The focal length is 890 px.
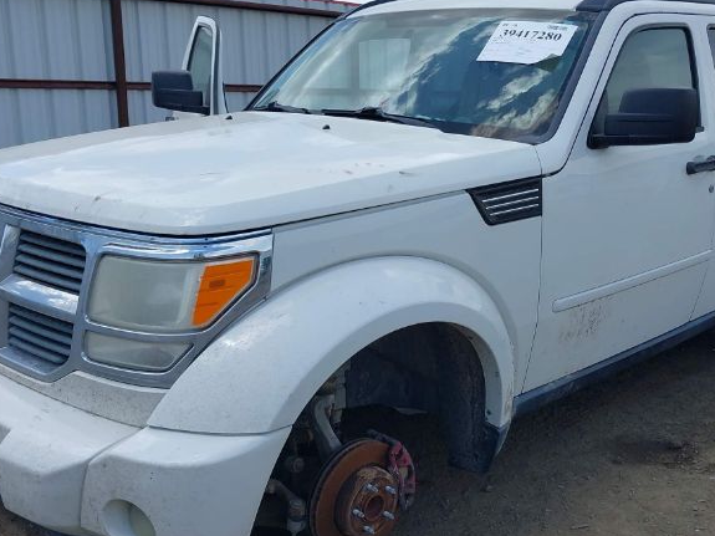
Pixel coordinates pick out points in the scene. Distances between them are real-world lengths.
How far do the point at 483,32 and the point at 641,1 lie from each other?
0.70 meters

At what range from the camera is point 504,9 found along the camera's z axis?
3.77m

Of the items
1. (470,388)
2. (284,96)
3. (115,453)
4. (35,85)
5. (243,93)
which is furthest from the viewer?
(243,93)

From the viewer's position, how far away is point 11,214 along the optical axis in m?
2.73

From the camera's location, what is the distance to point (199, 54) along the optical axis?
18.4 ft

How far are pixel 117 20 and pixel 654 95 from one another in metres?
7.78

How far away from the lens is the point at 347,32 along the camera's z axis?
438 centimetres

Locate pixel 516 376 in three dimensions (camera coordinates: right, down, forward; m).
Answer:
(0.58, 0.39, 3.21)

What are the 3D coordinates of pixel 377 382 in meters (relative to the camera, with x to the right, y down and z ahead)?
(0.07, 0.40, 3.15)

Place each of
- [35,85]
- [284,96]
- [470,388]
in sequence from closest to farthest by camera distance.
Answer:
1. [470,388]
2. [284,96]
3. [35,85]

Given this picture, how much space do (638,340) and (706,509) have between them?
77cm

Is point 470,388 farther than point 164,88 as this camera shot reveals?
No

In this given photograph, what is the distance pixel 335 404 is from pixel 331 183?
0.74 meters

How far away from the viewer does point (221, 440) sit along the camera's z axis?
2.27 m

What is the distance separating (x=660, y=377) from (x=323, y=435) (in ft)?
9.05

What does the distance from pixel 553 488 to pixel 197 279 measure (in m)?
1.94

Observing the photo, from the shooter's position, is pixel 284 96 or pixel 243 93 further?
pixel 243 93

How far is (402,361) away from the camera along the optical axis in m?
3.22

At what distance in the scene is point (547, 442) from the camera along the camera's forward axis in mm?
4000

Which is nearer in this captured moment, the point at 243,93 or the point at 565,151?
the point at 565,151

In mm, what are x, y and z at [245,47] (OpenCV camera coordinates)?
(-1361, -2688, 11054)

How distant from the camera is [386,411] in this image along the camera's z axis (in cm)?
402

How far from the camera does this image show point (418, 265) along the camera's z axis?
2728mm
